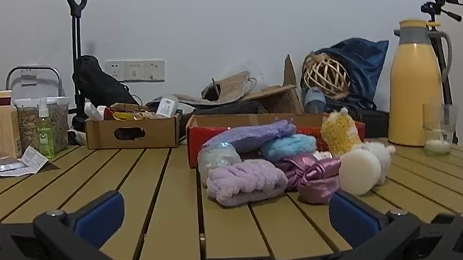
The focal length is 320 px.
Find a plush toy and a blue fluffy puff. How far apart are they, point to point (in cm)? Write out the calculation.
Plush toy: pixel (337, 131), depth ≈ 48.2 cm
Blue fluffy puff: pixel (278, 148), depth ≈ 46.4 cm
Offset in the image plane ≈ 10.1 cm
Depth offset = 48.2 - 46.4 = 1.8 cm
Total distance = √(offset in the image plane² + depth offset²) = √(10.1² + 1.8²) = 10.3 cm
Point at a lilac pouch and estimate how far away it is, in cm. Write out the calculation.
Location: (247, 139)
Opposite edges: (203, 145), (295, 131)
Size in the image = √((295 - 203)² + (145 - 131)²) = 93 px
Physical size ≈ 13.9 cm
Distance from the camera = focal length · physical size / size in the image = 320 · 13.9 / 93 = 47.8 cm
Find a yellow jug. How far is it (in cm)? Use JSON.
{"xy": [417, 81], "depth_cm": 66.3}
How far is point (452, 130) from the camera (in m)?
0.568
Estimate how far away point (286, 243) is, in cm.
28.5
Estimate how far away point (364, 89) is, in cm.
117.6
